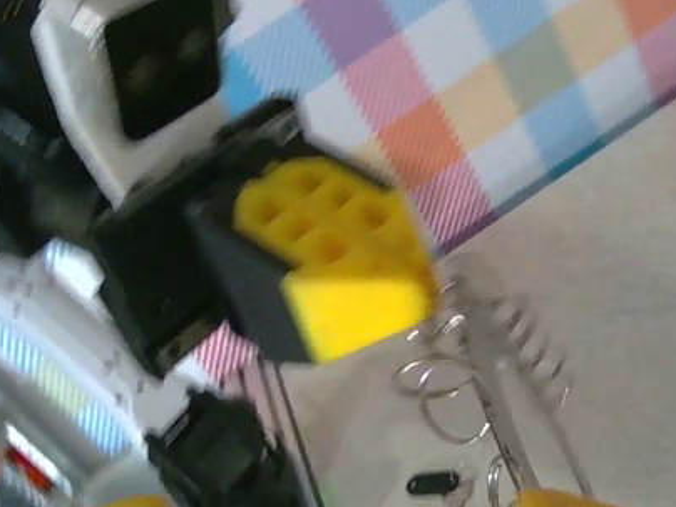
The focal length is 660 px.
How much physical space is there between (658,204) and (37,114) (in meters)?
0.608

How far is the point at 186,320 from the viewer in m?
0.223

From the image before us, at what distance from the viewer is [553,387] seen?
1.761ft

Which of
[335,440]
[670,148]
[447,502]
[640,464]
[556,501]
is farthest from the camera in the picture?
[670,148]

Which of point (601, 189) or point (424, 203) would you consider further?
point (424, 203)

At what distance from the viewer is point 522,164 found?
87.5cm

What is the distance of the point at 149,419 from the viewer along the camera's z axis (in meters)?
0.500

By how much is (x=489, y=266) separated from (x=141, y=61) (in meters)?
0.614

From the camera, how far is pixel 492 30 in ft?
2.663

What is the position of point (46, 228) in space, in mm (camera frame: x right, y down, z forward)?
(-131, -11, 293)

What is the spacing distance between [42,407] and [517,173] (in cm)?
68.3

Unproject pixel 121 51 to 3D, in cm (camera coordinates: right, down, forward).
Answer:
(-5.5, -5.1, 16.8)

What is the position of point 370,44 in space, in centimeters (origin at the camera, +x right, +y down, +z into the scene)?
(3.8, -24.4, 78.0)

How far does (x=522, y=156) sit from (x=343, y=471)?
0.490 metres

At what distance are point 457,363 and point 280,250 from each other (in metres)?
0.481

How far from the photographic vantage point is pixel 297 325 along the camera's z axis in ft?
0.612

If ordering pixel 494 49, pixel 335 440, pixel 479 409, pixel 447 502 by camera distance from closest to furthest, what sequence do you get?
pixel 447 502
pixel 479 409
pixel 335 440
pixel 494 49

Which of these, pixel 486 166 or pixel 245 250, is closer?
pixel 245 250

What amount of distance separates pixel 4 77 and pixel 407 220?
0.152 m

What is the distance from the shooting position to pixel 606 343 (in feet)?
1.793

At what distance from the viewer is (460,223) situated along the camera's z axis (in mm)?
878

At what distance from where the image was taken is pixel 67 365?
1.702ft

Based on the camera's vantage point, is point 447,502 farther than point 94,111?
Yes
